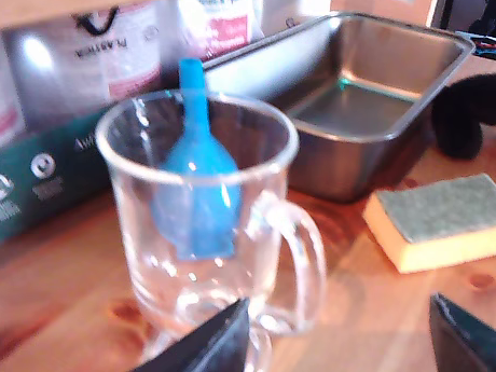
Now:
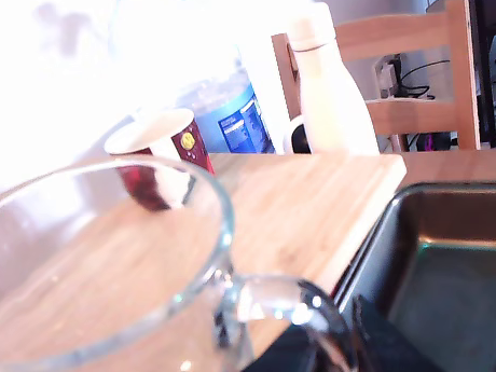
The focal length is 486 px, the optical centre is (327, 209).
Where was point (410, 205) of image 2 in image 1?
[346, 34]
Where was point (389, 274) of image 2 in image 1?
[302, 81]
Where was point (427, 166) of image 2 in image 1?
hidden
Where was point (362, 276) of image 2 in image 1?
[276, 52]
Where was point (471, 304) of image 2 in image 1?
[374, 127]
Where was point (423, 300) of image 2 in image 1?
[327, 114]
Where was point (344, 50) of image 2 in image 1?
out of view
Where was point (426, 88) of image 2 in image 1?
hidden
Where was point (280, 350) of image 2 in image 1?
on the gripper
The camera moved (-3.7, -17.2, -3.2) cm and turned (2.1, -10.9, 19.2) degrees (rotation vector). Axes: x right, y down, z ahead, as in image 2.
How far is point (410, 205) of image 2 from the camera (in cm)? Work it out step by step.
Match in image 1: (346, 34)
Lens distortion: small
Corrected for the turn = (346, 34) rotated by (-2.1, 10.9, -19.2) degrees = (381, 39)
Parallax in y = 39 - 205 = -166 px
Pixels from centre = 39 - 209 = -170 px
Depth = (focal length · move down - pixels from centre · move ahead) / parallax = (486 · (-17.2) - (-170) · (-3.2)) / (-166) = (-8359.2 - 544) / (-166) = -8903.2 / (-166) = 53.6 cm
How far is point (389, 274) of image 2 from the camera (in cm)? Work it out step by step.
Match in image 1: (302, 81)
Lens distortion: small
Corrected for the turn = (302, 81) rotated by (-2.1, 10.9, -19.2) degrees = (355, 99)
Parallax in y = 99 - 274 = -175 px
Pixels from centre = 99 - 209 = -110 px
Depth = (focal length · move down - pixels from centre · move ahead) / parallax = (486 · (-17.2) - (-110) · (-3.2)) / (-175) = (-8359.2 - 352) / (-175) = -8711.2 / (-175) = 49.8 cm
